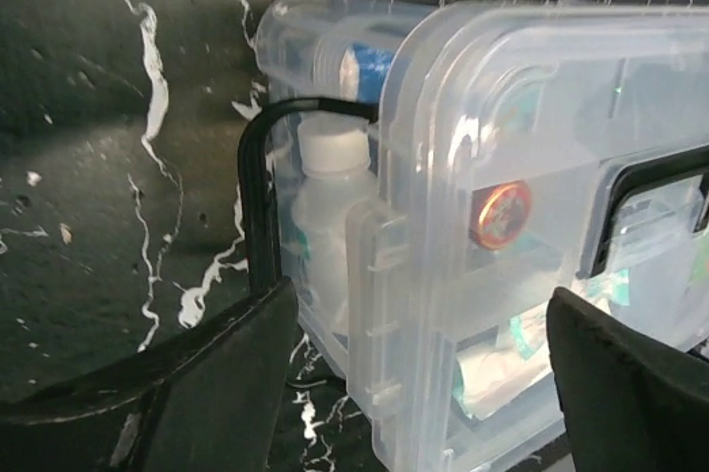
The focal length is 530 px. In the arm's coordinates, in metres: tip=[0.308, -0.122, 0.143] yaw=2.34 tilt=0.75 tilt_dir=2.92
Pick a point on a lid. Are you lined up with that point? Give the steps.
Lid: at (595, 151)
Going straight down, the gripper lands at: (418, 293)
Offset right in the picture ≈ 0.060 m
Offset up in the picture ≈ 0.031 m
Picture right, in the arm's axes = (cos(yaw), sin(yaw)) = (cos(2.34), sin(2.34)) = (-0.696, 0.718)
Picture up, in the arm's axes = (-sin(yaw), cos(yaw)) = (-0.718, -0.696)
Move = offset right × picture right + offset up × picture up = 0.060 × (-0.696, 0.718) + 0.031 × (-0.718, -0.696) = (-0.064, 0.022) m
Goal = tip + move = (0.308, -0.122) + (-0.064, 0.022) = (0.244, -0.100) m
Distance to move = √((-0.064)² + 0.022²) = 0.068 m
Lined up (within 0.02 m)? 0.068 ≥ 0.02, so no
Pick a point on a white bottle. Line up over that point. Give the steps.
White bottle: at (333, 141)
Going straight down, the gripper lands at: (418, 293)
Offset right in the picture ≈ 0.022 m (measured parallel to the ground, though from here the point appears left of the landing spot)
Offset up in the picture ≈ 0.017 m
Picture right, in the arm's axes = (cos(yaw), sin(yaw)) = (cos(2.34), sin(2.34)) = (-0.696, 0.718)
Picture up, in the arm's axes = (-sin(yaw), cos(yaw)) = (-0.718, -0.696)
Move = offset right × picture right + offset up × picture up = 0.022 × (-0.696, 0.718) + 0.017 × (-0.718, -0.696) = (-0.028, 0.004) m
Goal = tip + move = (0.308, -0.122) + (-0.028, 0.004) = (0.280, -0.118) m
Distance to move = √((-0.028)² + 0.004²) = 0.028 m
Lined up already (within 0.02 m)? 0.028 ≥ 0.02, so no
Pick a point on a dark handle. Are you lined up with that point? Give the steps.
Dark handle: at (704, 162)
Going straight down, the gripper lands at: (418, 293)
Offset right in the picture ≈ 0.124 m
Offset up in the picture ≈ 0.013 m
Picture right, in the arm's axes = (cos(yaw), sin(yaw)) = (cos(2.34), sin(2.34)) = (-0.696, 0.718)
Picture up, in the arm's axes = (-sin(yaw), cos(yaw)) = (-0.718, -0.696)
Move = offset right × picture right + offset up × picture up = 0.124 × (-0.696, 0.718) + 0.013 × (-0.718, -0.696) = (-0.096, 0.080) m
Goal = tip + move = (0.308, -0.122) + (-0.096, 0.080) = (0.212, -0.042) m
Distance to move = √((-0.096)² + 0.080²) = 0.125 m
Lined up (within 0.02 m)? 0.125 ≥ 0.02, so no
